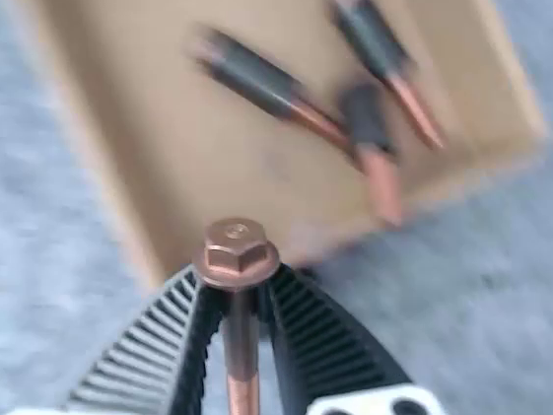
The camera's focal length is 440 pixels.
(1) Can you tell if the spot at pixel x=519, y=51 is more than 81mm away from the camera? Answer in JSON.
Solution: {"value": true}
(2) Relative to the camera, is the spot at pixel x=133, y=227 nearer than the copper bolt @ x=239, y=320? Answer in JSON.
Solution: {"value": false}
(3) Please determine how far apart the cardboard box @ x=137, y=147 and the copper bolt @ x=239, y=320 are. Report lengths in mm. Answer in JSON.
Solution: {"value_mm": 97}
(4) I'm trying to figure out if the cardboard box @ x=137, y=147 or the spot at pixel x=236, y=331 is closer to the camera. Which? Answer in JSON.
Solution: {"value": "spot at pixel x=236, y=331"}
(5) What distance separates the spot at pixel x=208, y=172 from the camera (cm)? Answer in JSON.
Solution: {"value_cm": 18.2}
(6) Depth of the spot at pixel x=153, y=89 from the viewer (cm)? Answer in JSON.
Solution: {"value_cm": 18.1}
